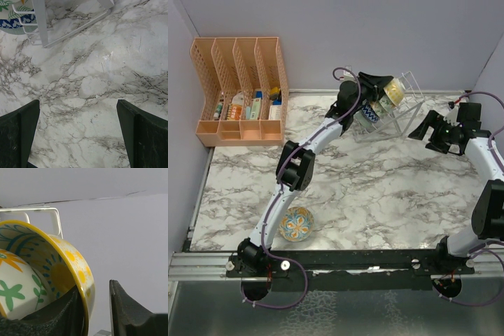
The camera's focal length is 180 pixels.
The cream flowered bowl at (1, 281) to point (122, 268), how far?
518mm
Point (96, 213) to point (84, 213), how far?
40mm
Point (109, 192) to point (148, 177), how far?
133mm
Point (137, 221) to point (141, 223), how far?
13mm
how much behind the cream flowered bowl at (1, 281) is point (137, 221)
487mm
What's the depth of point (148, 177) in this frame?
453mm
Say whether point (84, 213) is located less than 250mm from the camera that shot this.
no
